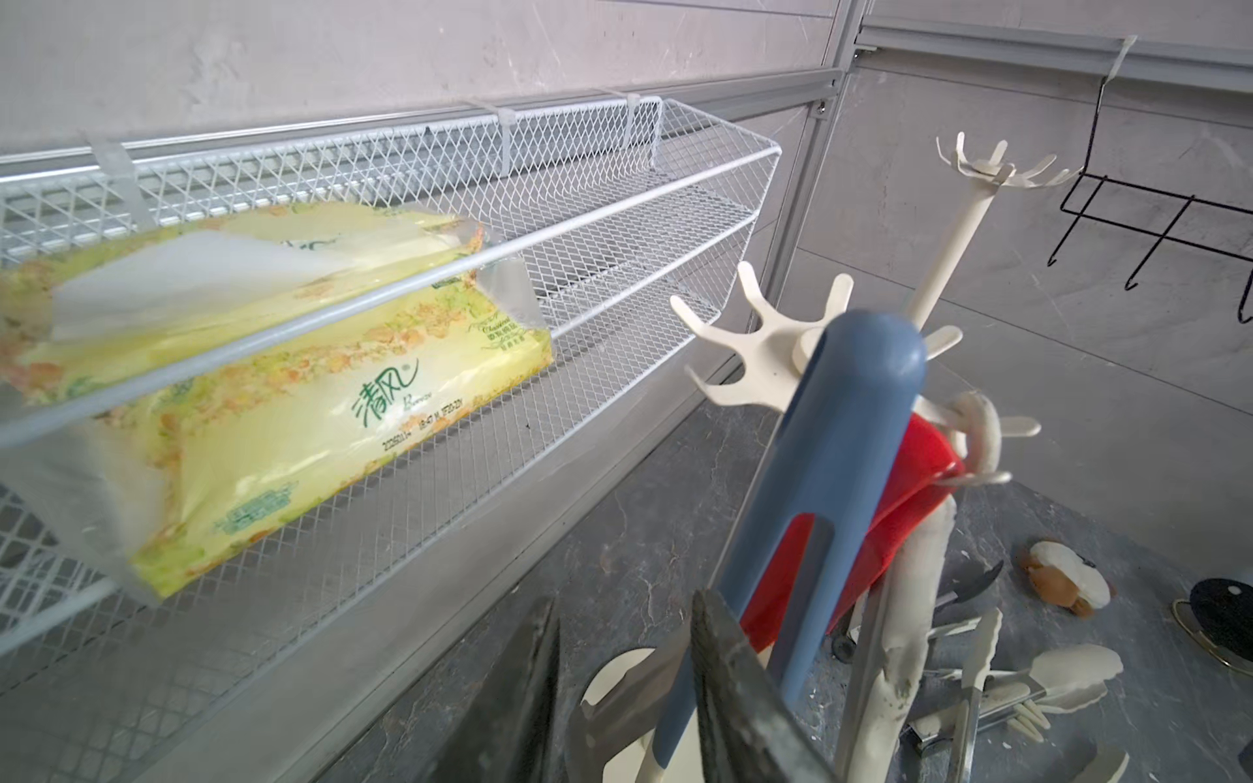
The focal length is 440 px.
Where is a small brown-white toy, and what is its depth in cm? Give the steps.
Location: (1067, 580)
Edges: (1050, 603), (1082, 557)
Span in the image = sqrt((1082 - 1050)^2 + (603 - 557)^2) = 56 px
Physical span ≈ 6.7 cm
Distance = focal length * physical span / span in the image = 440 * 6.7 / 56 = 52.6 cm
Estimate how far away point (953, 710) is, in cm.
40.8
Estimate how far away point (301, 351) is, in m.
0.12
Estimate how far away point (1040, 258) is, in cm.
56.4
